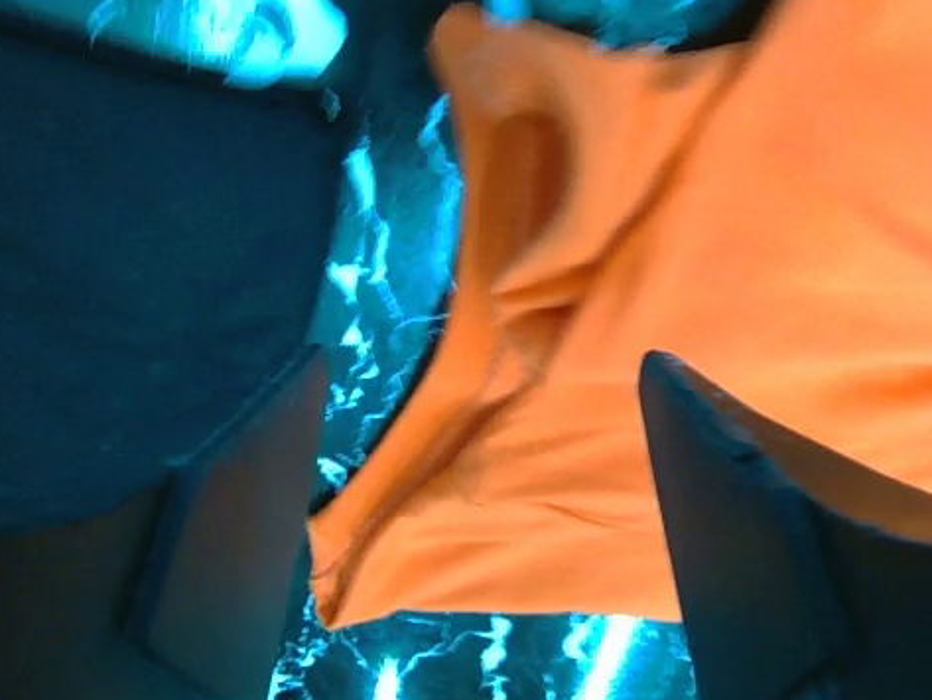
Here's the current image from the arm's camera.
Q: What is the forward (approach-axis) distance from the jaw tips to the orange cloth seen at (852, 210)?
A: 6.6 cm
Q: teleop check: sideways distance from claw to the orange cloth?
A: Right 9.9 cm
